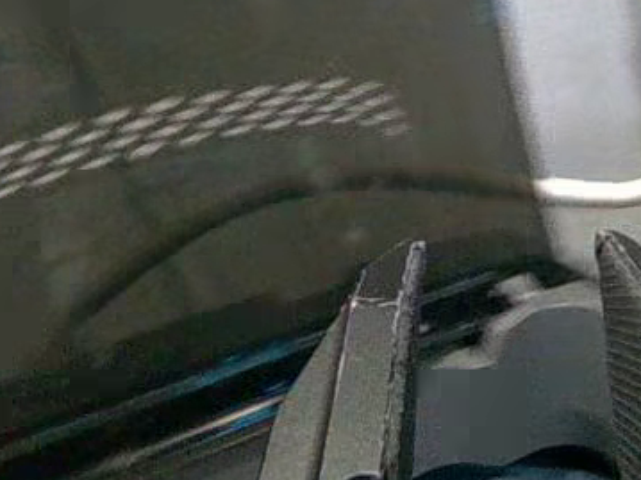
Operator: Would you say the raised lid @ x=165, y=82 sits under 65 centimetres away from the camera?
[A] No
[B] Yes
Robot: [B] Yes
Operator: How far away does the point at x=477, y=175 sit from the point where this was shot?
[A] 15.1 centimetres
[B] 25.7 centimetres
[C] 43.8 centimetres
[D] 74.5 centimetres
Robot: [C] 43.8 centimetres
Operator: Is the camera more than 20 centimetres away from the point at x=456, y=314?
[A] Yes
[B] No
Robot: [A] Yes
